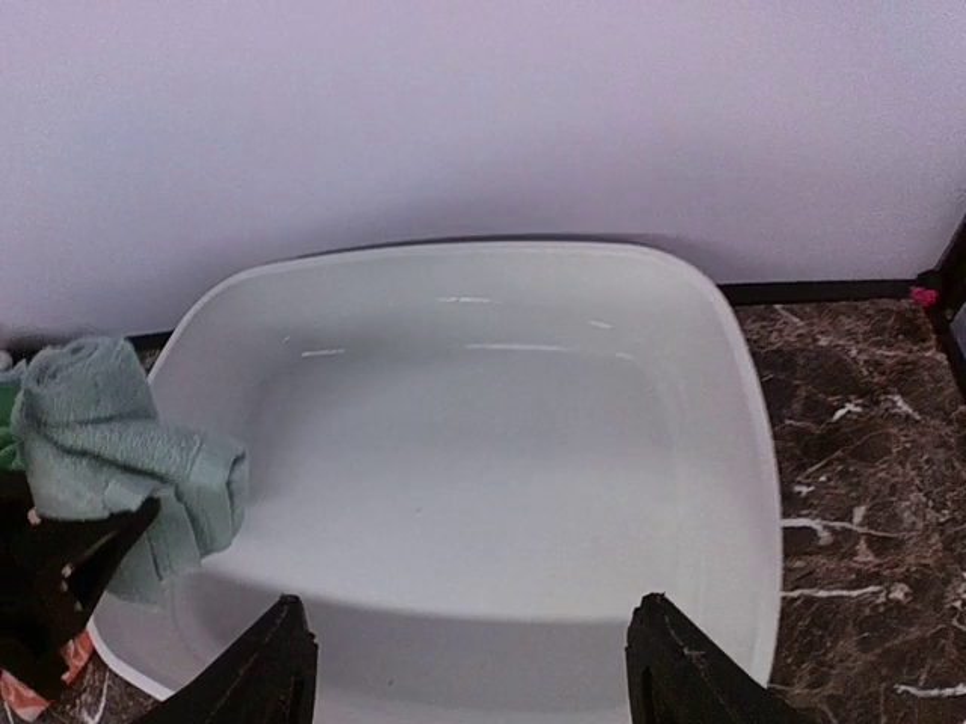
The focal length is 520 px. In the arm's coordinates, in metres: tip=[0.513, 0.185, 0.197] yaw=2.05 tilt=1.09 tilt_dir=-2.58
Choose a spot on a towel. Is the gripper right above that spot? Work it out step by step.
Towel: at (98, 453)
Where the gripper would land: (532, 665)
Error right in the image ≈ -0.146 m
Error up in the image ≈ 0.055 m
Image right, in the arm's axes = (cos(yaw), sin(yaw)) = (cos(2.05), sin(2.05)) = (-0.461, 0.887)
Image up, in the arm's axes = (-sin(yaw), cos(yaw)) = (-0.887, -0.461)
Move = error right × image right + error up × image up = -0.146 × (-0.461, 0.887) + 0.055 × (-0.887, -0.461) = (0.019, -0.155) m
New position = tip + move = (0.513, 0.185) + (0.019, -0.155) = (0.532, 0.030) m
Distance to move = √(0.019² + (-0.155)²) = 0.156 m
Lined up (within 0.02 m)? 0.156 ≥ 0.02, so no
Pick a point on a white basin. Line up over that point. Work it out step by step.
White basin: at (507, 438)
Where the gripper would land: (532, 665)
Error right in the image ≈ -0.007 m
Error up in the image ≈ 0.137 m
Image right, in the arm's axes = (cos(yaw), sin(yaw)) = (cos(2.05), sin(2.05)) = (-0.461, 0.887)
Image up, in the arm's axes = (-sin(yaw), cos(yaw)) = (-0.887, -0.461)
Move = error right × image right + error up × image up = -0.007 × (-0.461, 0.887) + 0.137 × (-0.887, -0.461) = (-0.118, -0.069) m
New position = tip + move = (0.513, 0.185) + (-0.118, -0.069) = (0.395, 0.116) m
Distance to move = √((-0.118)² + (-0.069)²) = 0.137 m
Lined up before moving (within 0.02 m)? 0.137 ≥ 0.02, so no
